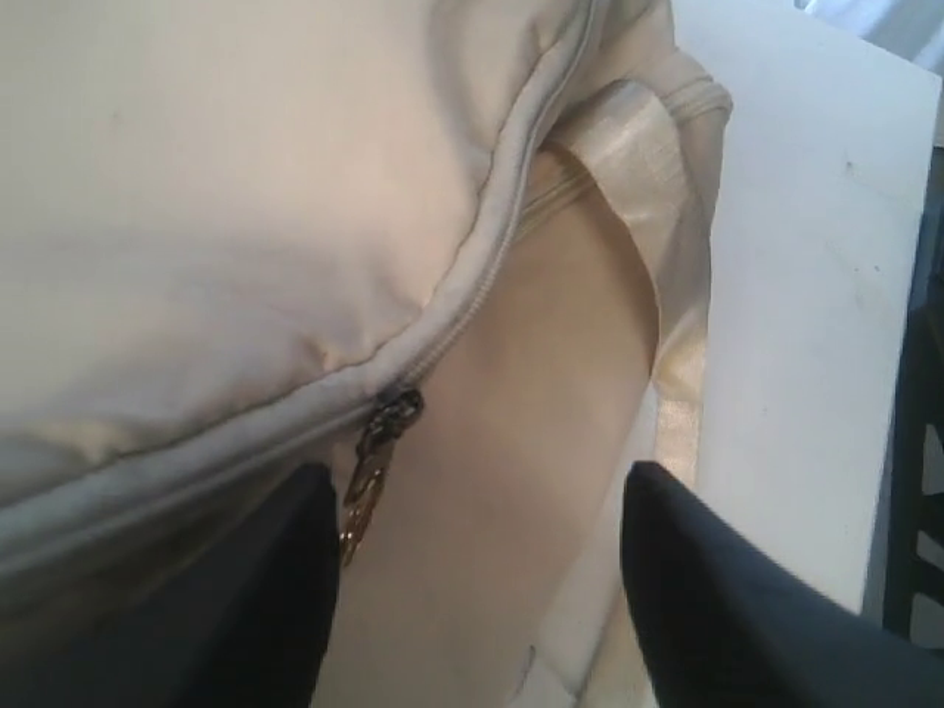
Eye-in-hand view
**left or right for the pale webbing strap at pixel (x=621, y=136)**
Right

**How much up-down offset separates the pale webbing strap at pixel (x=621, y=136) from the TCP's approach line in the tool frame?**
4.6 centimetres up

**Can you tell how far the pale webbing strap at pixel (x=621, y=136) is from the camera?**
23.0 centimetres

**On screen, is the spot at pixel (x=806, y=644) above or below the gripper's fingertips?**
Below

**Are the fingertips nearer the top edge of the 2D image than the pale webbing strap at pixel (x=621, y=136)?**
No

